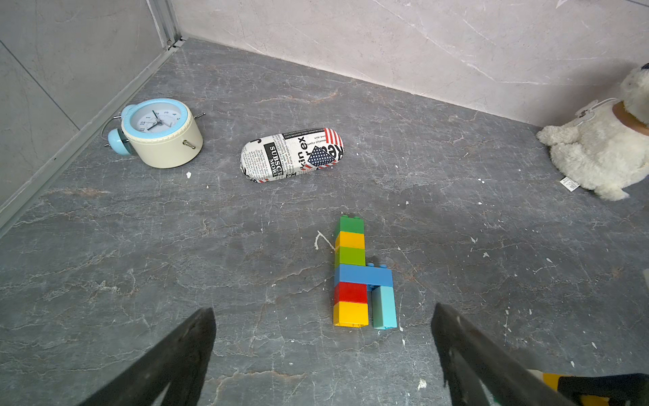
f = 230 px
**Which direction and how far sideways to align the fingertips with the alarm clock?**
20.8cm left

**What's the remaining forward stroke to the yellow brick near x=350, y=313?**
9.7cm

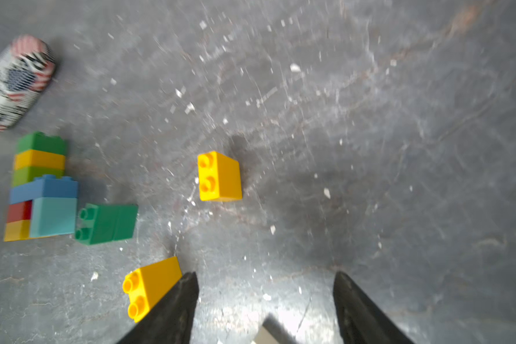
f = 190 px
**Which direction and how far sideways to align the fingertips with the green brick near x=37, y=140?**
27.9cm left

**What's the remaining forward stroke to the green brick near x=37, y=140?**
16.0cm

